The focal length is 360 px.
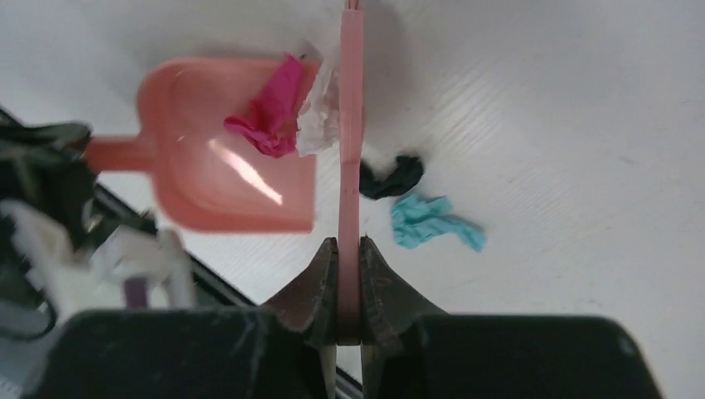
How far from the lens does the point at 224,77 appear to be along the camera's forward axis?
0.895 ft

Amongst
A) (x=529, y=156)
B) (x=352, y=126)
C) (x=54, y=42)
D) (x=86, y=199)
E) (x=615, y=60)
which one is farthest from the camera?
(x=54, y=42)

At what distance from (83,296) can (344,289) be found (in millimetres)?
130

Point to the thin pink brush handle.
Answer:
(350, 159)

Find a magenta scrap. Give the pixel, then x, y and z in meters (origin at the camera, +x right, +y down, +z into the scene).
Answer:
(269, 108), at (-0.062, -0.071, 0.269)

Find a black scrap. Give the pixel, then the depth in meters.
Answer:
(391, 176), 0.281 meters

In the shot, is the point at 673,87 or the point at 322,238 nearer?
the point at 673,87

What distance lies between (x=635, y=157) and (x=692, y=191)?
1.99 inches

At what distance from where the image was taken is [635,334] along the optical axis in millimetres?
318

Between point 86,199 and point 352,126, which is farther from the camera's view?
point 86,199

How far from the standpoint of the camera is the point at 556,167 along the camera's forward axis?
26.2 cm

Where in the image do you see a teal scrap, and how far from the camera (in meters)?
(433,222), 0.293 meters

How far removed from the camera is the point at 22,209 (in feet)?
0.48

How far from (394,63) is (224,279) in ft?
0.92

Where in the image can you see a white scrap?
[315, 116]

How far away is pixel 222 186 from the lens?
0.32 metres

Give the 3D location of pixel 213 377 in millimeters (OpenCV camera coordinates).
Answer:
(-11, 14, 29)

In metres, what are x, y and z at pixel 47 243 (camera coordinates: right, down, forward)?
(-0.129, 0.018, 0.150)

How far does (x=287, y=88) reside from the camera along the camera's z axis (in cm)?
25.9

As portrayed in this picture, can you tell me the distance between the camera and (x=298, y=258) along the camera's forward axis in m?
0.34

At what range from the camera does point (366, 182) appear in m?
0.29

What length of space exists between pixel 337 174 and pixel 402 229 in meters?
0.07
